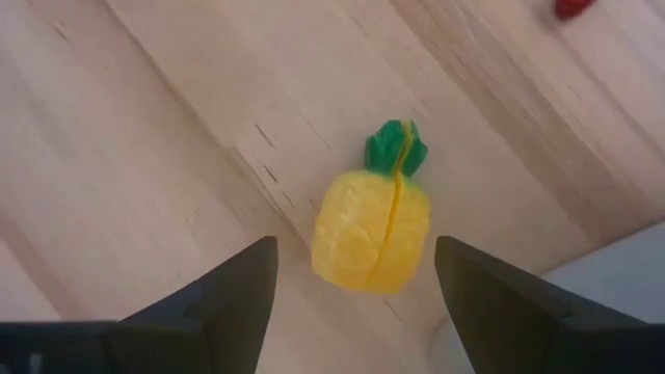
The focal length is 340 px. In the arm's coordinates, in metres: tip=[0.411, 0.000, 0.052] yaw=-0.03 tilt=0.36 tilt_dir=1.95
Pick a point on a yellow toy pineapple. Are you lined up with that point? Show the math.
Yellow toy pineapple: at (372, 221)
Where the gripper would land: (365, 234)
Gap right in the picture ≈ 0.002 m
Gap up in the picture ≈ 0.005 m
Picture right, in the arm's axes = (cos(yaw), sin(yaw)) = (cos(-0.03), sin(-0.03)) = (1.000, -0.030)
Picture up, in the arm's axes = (-sin(yaw), cos(yaw)) = (0.030, 1.000)
Move = gap right · picture right + gap up · picture up = 0.002 · (1.000, -0.030) + 0.005 · (0.030, 1.000) = (0.002, 0.005) m
Target = tip + move = (0.411, 0.000) + (0.002, 0.005) = (0.413, 0.005) m
Distance to move = √(0.002² + 0.005²) = 0.005 m
Lined up (within 0.02 m)? 0.005 < 0.02, so yes
